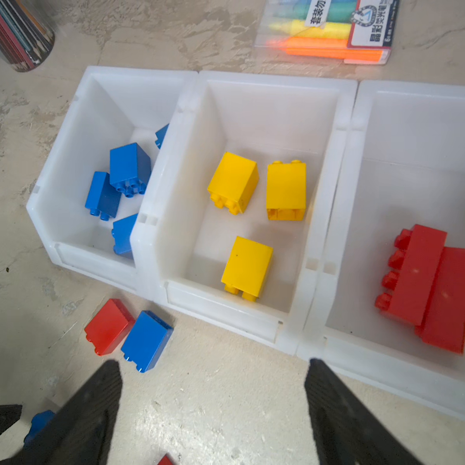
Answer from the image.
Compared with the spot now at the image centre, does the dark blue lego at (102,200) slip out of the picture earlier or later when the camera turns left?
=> later
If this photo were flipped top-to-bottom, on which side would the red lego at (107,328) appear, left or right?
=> left
